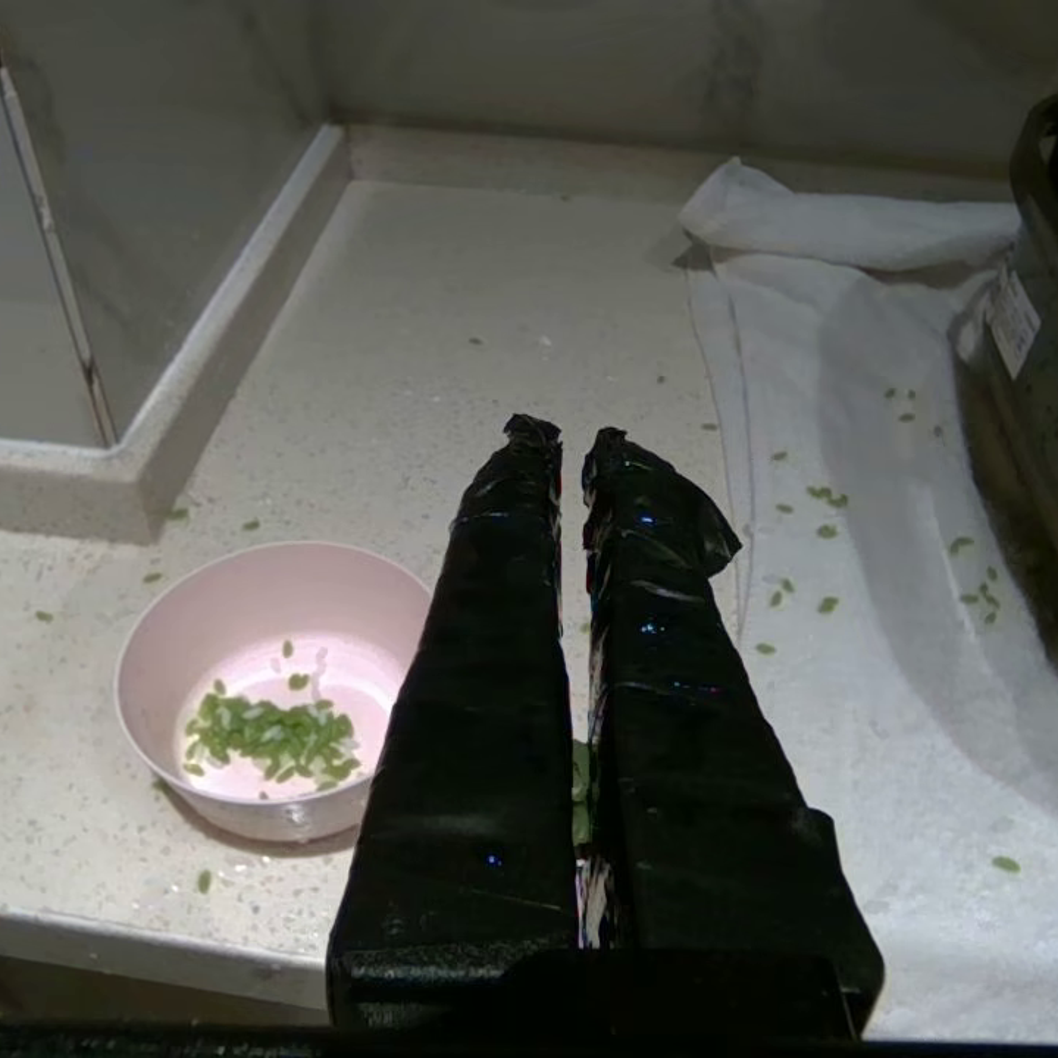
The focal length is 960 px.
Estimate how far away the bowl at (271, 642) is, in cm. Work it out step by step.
Physical size ~ 11.4 cm
Opposite edges: (214, 825), (303, 542)
Size in pixels = sqrt((303 - 214)**2 + (825 - 542)**2) = 297 px
Depth = focal length * physical size / size in pixels = 960 * 11.4 / 297 = 36.8 cm
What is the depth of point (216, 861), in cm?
33.5
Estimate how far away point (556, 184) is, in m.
0.715
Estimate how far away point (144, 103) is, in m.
0.419
